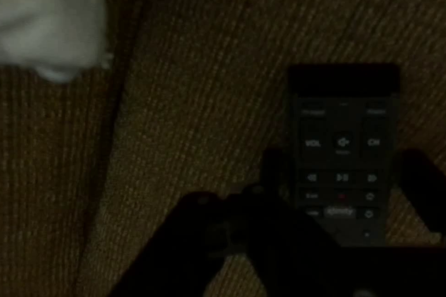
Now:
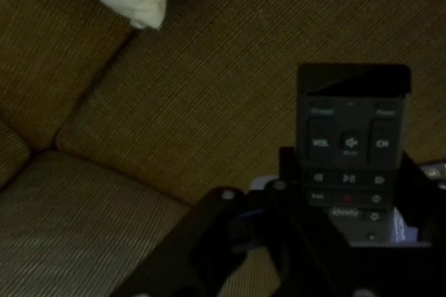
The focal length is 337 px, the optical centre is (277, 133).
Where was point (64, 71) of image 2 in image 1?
[26, 202]
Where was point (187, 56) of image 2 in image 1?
[223, 100]
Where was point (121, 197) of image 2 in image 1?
out of view
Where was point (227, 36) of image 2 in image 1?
[292, 23]
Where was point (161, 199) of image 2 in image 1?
out of view
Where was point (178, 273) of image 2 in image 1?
on the gripper
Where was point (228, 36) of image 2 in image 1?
[296, 21]
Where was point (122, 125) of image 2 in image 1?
hidden
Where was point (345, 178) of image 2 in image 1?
moved
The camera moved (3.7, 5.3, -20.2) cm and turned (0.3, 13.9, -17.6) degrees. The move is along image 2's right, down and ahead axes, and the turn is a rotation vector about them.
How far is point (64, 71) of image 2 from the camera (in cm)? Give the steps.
Match in image 1: (26, 202)
Lens distortion: small
With the camera's turn undone = (26, 202) rotated by (-0.3, -13.9, 17.6) degrees = (-146, 107)
Disparity in x = -146 − 64 = -210 px
Pixels from centre = -146 − 277 = -423 px
Depth = (focal length × move right − pixels from centre × move ahead) / disparity = (337 × 3.7 − (-423) × (-20.2)) / (-210) = (1246.9 − 8544.6) / (-210) = -7297.7 / (-210) = 34.8 cm
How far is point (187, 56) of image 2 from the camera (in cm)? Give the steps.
Match in image 1: (223, 100)
Lens distortion: small
With the camera's turn undone = (223, 100) rotated by (-0.3, -13.9, 17.6) degrees = (149, 71)
Disparity in x = 149 − 187 = -38 px
Pixels from centre = 149 − 277 = -128 px
Depth = (focal length × move right − pixels from centre × move ahead) / disparity = (337 × 3.7 − (-128) × (-20.2)) / (-38) = (1246.9 − 2585.6) / (-38) = -1338.7 / (-38) = 35.2 cm
